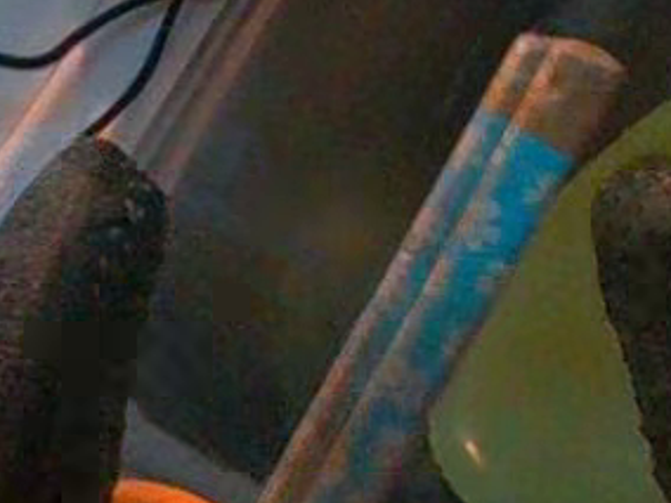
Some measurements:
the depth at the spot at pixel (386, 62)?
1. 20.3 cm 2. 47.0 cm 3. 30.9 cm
2.
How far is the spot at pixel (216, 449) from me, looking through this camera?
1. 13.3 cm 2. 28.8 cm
2.
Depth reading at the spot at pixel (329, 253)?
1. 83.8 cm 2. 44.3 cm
2.
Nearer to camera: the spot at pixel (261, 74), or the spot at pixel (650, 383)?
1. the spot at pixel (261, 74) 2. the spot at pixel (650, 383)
2.
